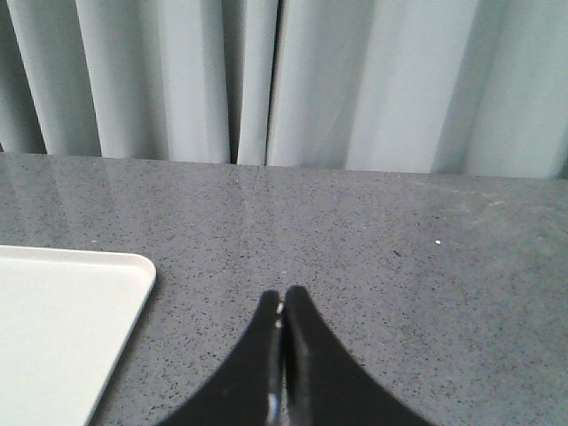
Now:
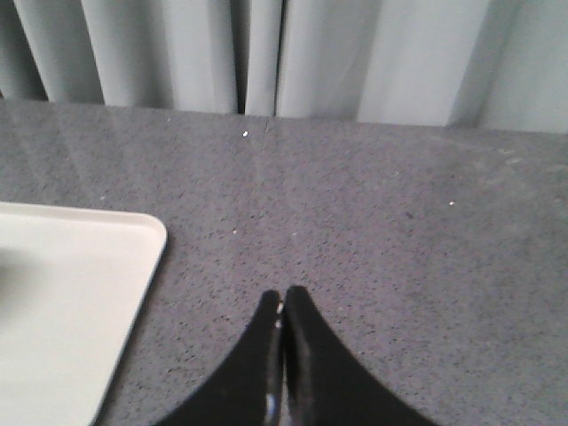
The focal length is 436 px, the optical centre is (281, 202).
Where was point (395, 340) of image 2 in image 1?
[385, 372]
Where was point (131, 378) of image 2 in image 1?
[112, 417]
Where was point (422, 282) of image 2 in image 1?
[411, 316]
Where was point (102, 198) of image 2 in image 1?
[93, 241]
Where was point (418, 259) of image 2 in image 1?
[406, 294]
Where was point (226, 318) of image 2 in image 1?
[213, 354]
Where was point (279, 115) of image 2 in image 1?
[269, 164]
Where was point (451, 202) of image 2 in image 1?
[437, 241]
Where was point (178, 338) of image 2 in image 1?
[163, 375]
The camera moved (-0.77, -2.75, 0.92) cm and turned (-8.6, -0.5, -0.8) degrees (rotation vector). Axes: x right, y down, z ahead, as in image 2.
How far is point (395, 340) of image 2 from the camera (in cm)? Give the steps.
In image 1: (385, 372)
Lens distortion: small
With the camera's turn undone = (385, 372) rotated by (8.6, 0.5, 0.8) degrees = (382, 302)
Shift in y = 302 - 340 = -38 px
Pixels from centre = 302 - 202 = 100 px
Depth = (focal length · move down - pixels from centre · move ahead) / shift = (436 · (-2.75) - 100 · 0.92) / (-38) = (-1199 - 92) / (-38) = -1291 / (-38) = 34.0 cm
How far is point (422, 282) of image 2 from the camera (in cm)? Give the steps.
In image 1: (411, 316)
Lens distortion: small
With the camera's turn undone = (411, 316) rotated by (8.6, 0.5, 0.8) degrees = (410, 250)
Shift in y = 250 - 282 = -32 px
Pixels from centre = 250 - 202 = 48 px
Depth = (focal length · move down - pixels from centre · move ahead) / shift = (436 · (-2.75) - 48 · 0.92) / (-32) = (-1199 - 44.16) / (-32) = -1243.16 / (-32) = 38.8 cm
